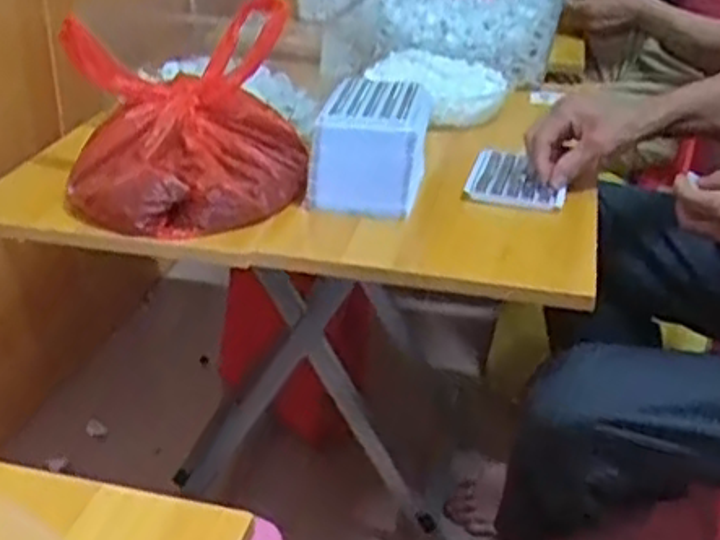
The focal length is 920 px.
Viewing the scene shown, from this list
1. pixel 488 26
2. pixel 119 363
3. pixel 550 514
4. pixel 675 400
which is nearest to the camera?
pixel 675 400

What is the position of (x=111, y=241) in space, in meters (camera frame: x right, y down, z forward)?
(-0.231, -0.026, 0.849)

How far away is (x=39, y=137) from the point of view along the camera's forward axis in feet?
4.36

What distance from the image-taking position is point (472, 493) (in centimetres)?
121.0

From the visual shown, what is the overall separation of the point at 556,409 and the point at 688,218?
0.674 feet

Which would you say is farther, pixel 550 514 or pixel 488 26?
pixel 488 26

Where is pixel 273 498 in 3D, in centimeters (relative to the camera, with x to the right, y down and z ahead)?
(-11.2, 29.8, 119.1)

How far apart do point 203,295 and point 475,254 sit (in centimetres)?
90.4

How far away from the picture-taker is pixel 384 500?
1.16m

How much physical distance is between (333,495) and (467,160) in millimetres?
458

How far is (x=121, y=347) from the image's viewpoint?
5.502 ft

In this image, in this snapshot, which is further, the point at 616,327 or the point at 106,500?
the point at 616,327

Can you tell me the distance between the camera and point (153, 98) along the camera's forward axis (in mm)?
903

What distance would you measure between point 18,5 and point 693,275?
3.072 ft

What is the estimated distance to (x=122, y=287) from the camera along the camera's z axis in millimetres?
1655

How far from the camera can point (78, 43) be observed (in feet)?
2.87

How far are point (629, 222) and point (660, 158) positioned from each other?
12.41 inches

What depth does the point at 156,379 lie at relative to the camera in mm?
1722

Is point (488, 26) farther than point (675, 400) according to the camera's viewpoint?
Yes

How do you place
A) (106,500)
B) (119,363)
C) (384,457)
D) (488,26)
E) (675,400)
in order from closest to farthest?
(106,500) < (675,400) < (384,457) < (488,26) < (119,363)

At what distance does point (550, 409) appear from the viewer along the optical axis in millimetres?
793

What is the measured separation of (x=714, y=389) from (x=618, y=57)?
0.82 meters

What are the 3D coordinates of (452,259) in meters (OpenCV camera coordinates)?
(0.100, -0.011, 0.994)
